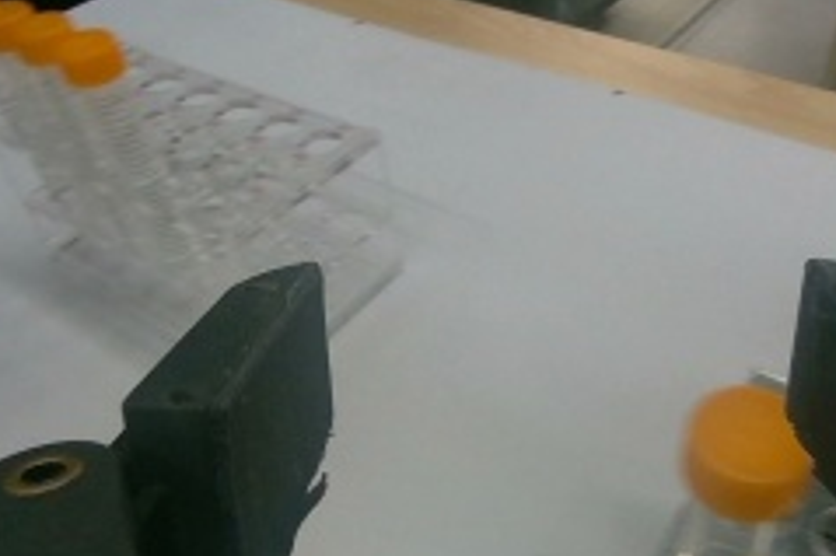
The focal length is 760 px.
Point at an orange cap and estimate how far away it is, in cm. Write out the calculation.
Position in the image: (746, 463)
Opposite edges: (748, 386), (748, 519)
Span in the image = 519 − 386 = 133 px
True span ≈ 2.2 cm
Distance = focal length × true span / span in the image = 760 × 2.2 / 133 = 12.6 cm
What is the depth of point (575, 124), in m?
0.430
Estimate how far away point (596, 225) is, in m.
0.367
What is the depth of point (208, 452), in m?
0.070
